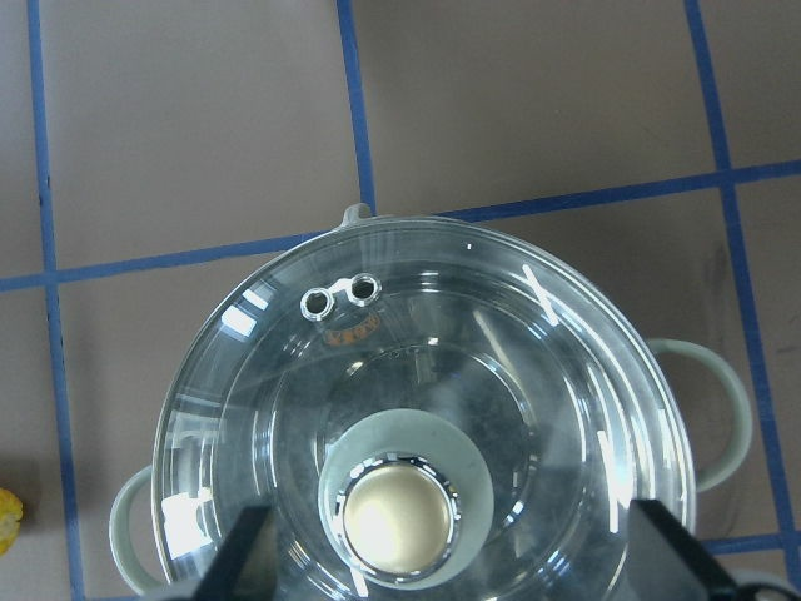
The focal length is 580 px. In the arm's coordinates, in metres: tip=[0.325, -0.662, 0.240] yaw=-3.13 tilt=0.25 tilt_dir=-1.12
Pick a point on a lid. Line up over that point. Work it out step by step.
Lid: pixel (416, 418)
Where the gripper would land: (452, 483)
Gap right in the picture ≈ -0.015 m
Gap up in the picture ≈ 0.021 m
Picture right, in the arm's axes = (cos(yaw), sin(yaw)) = (cos(-3.13), sin(-3.13)) = (-1.000, -0.012)
Picture up, in the arm's axes = (-sin(yaw), cos(yaw)) = (0.012, -1.000)
Move = gap right * picture right + gap up * picture up = -0.015 * (-1.000, -0.012) + 0.021 * (0.012, -1.000) = (0.015, -0.021) m
New position = tip + move = (0.325, -0.662) + (0.015, -0.021) = (0.340, -0.683) m
Length of the move = sqrt(0.015^2 + (-0.021)^2) = 0.026 m
Lined up before moving (within 0.02 m)? 0.026 >= 0.02, so no
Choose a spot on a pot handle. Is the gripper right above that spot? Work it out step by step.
Pot handle: pixel (724, 466)
Where the gripper would land: (452, 483)
Gap right in the picture ≈ 0.119 m
Gap up in the picture ≈ -0.004 m
Picture right, in the arm's axes = (cos(yaw), sin(yaw)) = (cos(-3.13), sin(-3.13)) = (-1.000, -0.012)
Picture up, in the arm's axes = (-sin(yaw), cos(yaw)) = (0.012, -1.000)
Move = gap right * picture right + gap up * picture up = 0.119 * (-1.000, -0.012) + (-0.004) * (0.012, -1.000) = (-0.119, 0.003) m
New position = tip + move = (0.325, -0.662) + (-0.119, 0.003) = (0.206, -0.659) m
Length of the move = sqrt((-0.119)^2 + 0.003^2) = 0.119 m
Lined up (within 0.02 m)? 0.119 >= 0.02, so no
